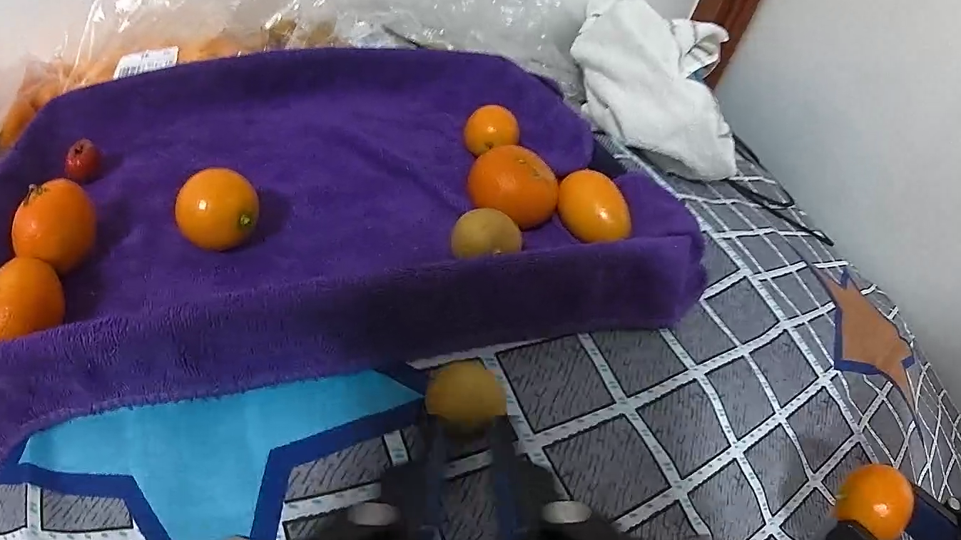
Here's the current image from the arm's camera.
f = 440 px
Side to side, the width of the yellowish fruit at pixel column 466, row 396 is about 2 cm.
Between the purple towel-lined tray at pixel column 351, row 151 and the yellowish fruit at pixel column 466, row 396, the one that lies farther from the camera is the purple towel-lined tray.
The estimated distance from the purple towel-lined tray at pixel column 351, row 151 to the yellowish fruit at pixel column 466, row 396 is 16 cm.
